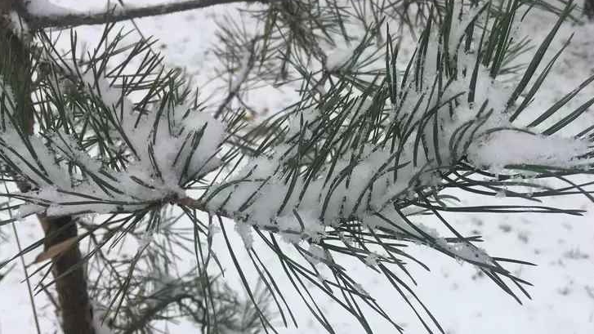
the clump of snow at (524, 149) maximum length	2.4 inches
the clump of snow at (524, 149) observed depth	13.9 inches
